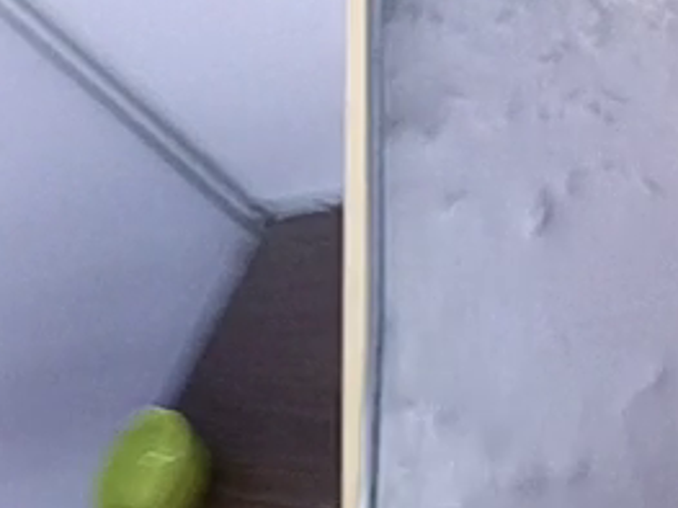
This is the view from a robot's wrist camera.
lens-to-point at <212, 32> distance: 75 cm
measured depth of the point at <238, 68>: 78 cm
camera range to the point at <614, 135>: 16 cm
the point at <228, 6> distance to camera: 71 cm
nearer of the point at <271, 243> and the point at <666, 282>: the point at <666, 282>
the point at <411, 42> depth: 15 cm
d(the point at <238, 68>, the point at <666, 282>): 66 cm
